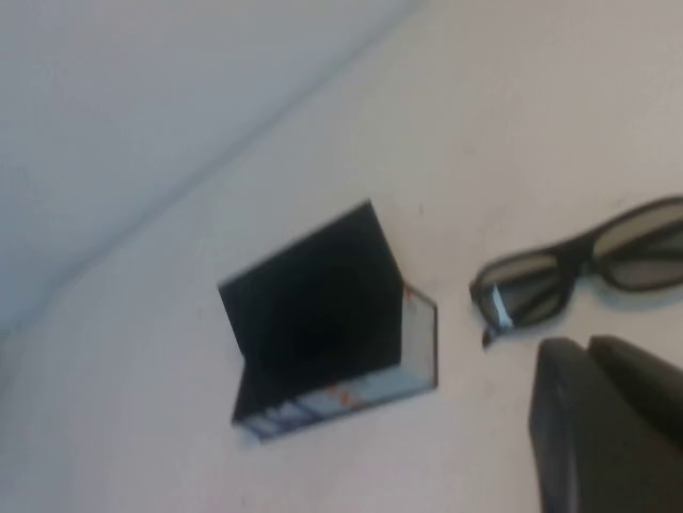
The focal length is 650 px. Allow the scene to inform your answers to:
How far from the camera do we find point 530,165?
462 millimetres

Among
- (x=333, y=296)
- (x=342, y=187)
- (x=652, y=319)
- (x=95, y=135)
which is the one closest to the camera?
(x=652, y=319)

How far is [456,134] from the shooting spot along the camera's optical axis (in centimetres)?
55.2

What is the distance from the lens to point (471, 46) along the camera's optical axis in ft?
1.998

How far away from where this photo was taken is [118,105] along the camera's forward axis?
0.850 metres

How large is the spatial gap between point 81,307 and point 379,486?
0.771 m

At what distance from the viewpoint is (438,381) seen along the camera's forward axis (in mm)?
417

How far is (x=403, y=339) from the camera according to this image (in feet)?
1.343

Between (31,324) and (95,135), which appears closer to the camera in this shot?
(95,135)

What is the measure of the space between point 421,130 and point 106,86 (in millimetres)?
450

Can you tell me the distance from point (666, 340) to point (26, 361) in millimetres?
1046

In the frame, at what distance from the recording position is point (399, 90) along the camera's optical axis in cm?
66.8

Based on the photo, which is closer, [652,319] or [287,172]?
[652,319]

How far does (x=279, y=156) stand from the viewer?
2.637ft

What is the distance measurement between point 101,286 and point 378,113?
571 mm

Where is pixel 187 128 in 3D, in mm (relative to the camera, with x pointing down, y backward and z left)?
(-191, -876, 205)

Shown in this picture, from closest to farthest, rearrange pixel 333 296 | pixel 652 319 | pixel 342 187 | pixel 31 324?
pixel 652 319 < pixel 333 296 < pixel 342 187 < pixel 31 324

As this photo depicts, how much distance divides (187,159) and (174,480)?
18.99 inches

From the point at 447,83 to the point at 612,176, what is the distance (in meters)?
0.243

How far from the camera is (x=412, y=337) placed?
1.368 ft

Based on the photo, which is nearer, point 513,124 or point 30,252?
point 513,124

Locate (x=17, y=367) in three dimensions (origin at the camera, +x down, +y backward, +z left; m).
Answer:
(0.166, -1.122, 0.552)

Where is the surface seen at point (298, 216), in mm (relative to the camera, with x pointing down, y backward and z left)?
(-57, -682, 43)
